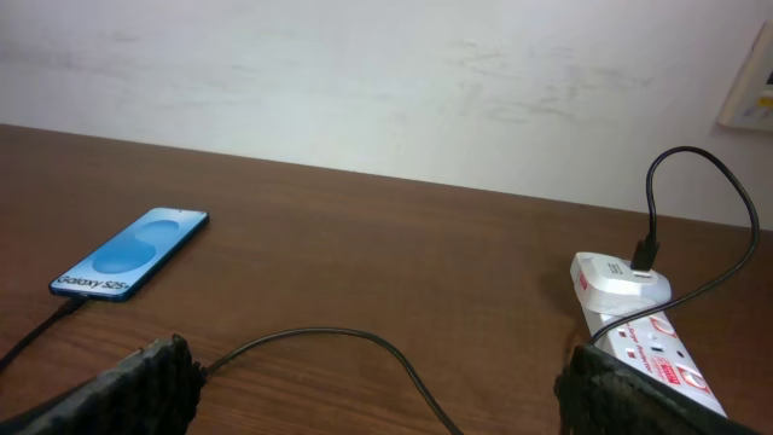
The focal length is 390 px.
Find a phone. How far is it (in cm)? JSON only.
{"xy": [111, 273], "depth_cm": 36.6}
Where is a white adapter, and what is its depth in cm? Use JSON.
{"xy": [616, 290], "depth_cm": 32.9}
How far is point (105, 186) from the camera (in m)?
0.542
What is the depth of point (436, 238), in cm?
48.1
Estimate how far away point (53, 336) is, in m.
0.308
